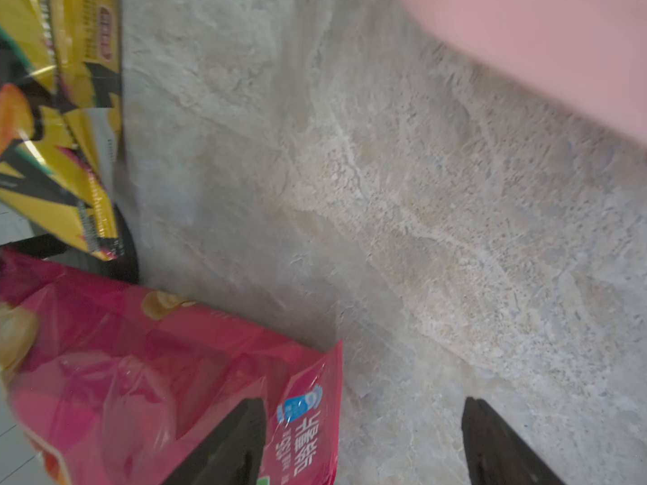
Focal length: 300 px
Q: Which way should the end effector shift to line up with the magenta bag at (131,376), left or right? Reply in plain English.
A: Left, no doubt.
Q: How much approach distance remains between the fingertips and the magenta bag at (131,376)? Reply in plain English.
A: 2.0 in more.
